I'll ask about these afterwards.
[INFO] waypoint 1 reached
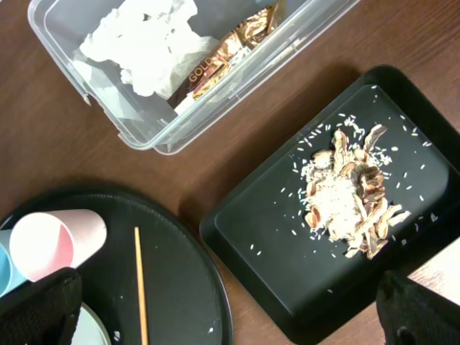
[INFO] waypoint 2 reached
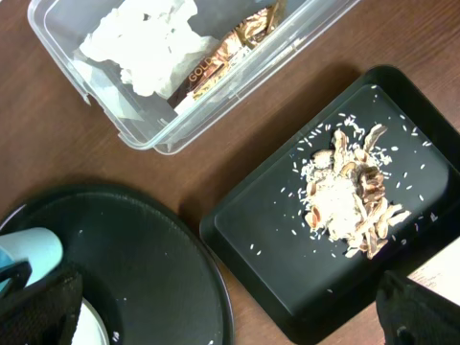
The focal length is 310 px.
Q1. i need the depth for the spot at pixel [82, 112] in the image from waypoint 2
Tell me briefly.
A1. Somewhere near 40.5 cm.

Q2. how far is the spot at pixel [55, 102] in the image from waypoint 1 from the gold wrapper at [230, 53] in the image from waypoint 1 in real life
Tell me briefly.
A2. Just about 24.7 cm.

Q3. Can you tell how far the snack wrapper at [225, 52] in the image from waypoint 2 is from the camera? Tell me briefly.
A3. It's about 33.5 cm away.

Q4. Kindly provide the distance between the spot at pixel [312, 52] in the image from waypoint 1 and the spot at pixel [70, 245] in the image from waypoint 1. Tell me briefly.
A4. Around 35.6 cm, point to point.

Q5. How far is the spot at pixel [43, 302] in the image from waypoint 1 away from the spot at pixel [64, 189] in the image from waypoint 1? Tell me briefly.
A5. About 36.4 cm.

